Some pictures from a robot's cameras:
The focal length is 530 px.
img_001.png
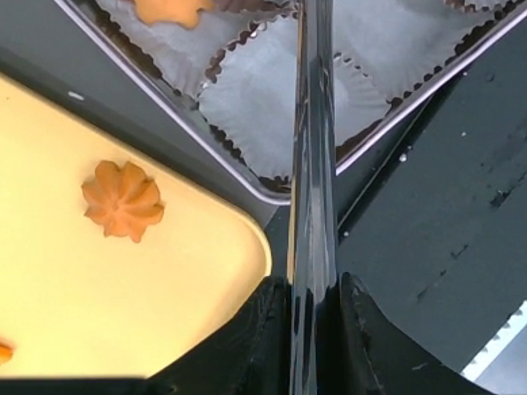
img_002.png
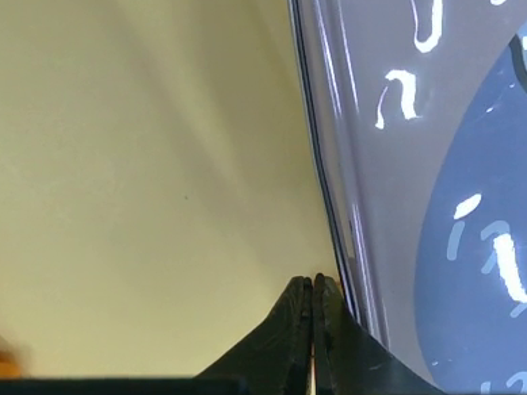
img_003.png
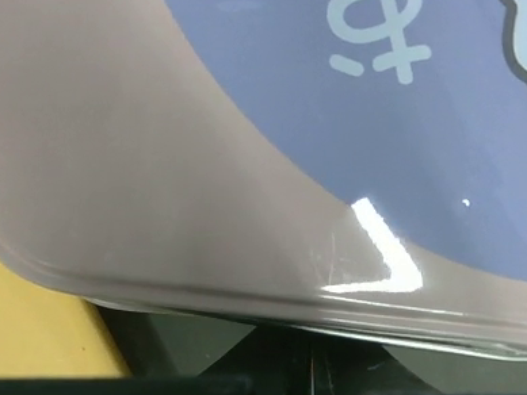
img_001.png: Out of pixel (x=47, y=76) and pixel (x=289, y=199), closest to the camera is pixel (x=289, y=199).
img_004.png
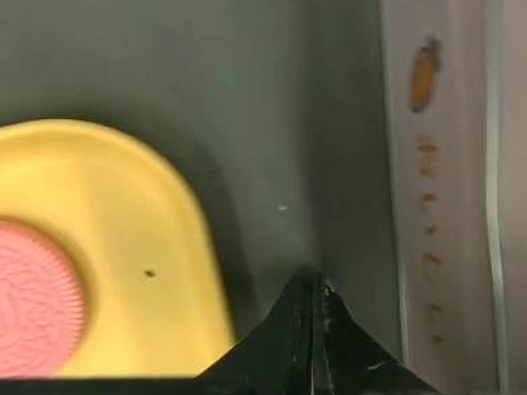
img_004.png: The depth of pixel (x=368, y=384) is 7.5cm.
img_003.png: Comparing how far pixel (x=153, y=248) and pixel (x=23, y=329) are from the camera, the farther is pixel (x=23, y=329).
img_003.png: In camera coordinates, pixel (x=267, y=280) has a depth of 9.0cm.
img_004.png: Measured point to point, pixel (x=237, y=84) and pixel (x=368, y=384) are 9.3cm apart.
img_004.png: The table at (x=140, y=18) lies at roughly 14.1cm from the camera.
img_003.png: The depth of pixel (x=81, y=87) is 9.4cm.
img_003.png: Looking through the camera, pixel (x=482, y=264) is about 8.8cm away.
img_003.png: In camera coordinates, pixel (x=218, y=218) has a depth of 9.1cm.
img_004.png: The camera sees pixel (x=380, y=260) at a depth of 15.1cm.
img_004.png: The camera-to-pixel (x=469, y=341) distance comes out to 10.6cm.
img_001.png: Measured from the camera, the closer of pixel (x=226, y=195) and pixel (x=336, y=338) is pixel (x=336, y=338).
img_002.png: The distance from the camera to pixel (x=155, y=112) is 16.1cm.
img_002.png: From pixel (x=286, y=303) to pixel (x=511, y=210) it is 7.9cm.
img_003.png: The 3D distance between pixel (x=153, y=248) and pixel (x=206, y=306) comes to 1.3cm.
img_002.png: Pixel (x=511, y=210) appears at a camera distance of 15.2cm.
